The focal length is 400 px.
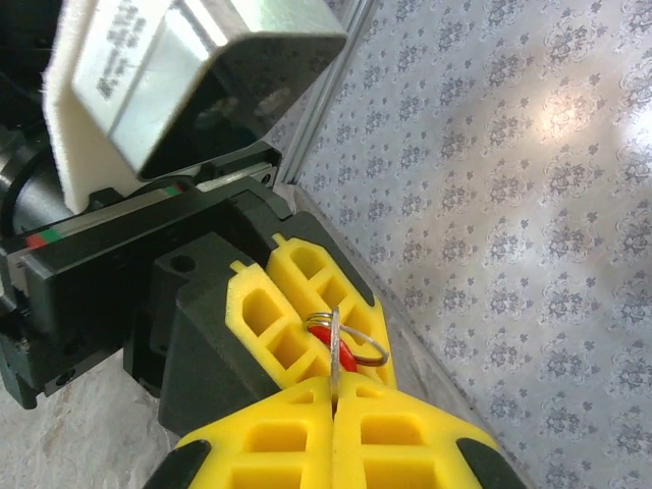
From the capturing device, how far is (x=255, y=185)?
0.130m

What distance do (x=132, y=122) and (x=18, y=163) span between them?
0.075 meters

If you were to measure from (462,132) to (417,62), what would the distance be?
0.160 m

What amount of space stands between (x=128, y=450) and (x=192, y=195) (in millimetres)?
410

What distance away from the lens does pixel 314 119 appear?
0.887m

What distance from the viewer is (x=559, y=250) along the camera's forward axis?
0.555 m

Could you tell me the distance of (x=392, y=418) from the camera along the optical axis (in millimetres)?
71

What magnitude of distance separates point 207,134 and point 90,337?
67mm

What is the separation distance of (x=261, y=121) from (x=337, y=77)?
810 millimetres

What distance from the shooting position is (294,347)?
4.12 inches

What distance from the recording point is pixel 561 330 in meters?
0.562

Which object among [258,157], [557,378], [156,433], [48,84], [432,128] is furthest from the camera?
[432,128]

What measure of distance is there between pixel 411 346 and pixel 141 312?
644mm

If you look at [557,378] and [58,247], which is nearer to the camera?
[58,247]

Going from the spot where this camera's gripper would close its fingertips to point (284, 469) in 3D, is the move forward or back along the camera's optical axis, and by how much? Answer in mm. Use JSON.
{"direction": "back", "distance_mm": 35}

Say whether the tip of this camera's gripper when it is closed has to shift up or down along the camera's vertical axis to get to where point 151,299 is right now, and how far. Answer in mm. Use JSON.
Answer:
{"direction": "up", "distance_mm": 21}

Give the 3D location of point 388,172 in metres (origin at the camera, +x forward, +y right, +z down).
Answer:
(0.771, 0.119, -0.140)

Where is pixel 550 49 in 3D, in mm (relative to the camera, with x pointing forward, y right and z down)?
(540, 306, -268)

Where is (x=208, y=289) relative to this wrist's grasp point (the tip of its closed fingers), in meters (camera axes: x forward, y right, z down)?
(0.003, -0.030, -0.025)

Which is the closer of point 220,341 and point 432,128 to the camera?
point 220,341

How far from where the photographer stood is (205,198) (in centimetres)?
11.5

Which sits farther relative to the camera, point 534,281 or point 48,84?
point 534,281

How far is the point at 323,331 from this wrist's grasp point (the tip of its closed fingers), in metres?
0.019

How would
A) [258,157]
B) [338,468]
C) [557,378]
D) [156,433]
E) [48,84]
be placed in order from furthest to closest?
[557,378]
[156,433]
[258,157]
[48,84]
[338,468]

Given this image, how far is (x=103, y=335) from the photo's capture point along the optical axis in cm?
11.0

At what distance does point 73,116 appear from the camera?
0.087 meters

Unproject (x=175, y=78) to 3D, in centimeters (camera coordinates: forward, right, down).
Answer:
(6.5, -2.5, -2.8)
